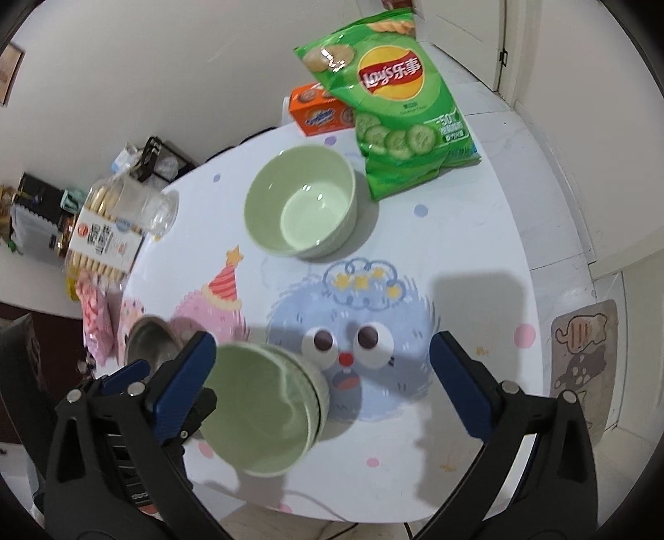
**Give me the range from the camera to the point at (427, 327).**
21.7 cm

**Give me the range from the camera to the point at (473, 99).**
96.7 cm

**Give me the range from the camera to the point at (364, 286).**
24.8 cm

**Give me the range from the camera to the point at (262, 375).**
23.2 cm

